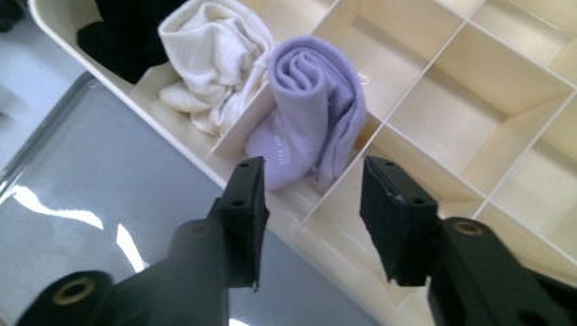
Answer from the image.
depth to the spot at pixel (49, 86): 22.2 cm
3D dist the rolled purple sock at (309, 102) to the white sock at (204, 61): 6.5 cm
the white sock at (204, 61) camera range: 14.8 cm
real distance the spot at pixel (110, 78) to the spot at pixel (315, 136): 9.8 cm
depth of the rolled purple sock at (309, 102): 11.7 cm
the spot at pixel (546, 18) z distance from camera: 17.7 cm
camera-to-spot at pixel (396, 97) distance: 18.6 cm
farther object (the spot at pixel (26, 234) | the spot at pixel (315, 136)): The spot at pixel (26, 234)
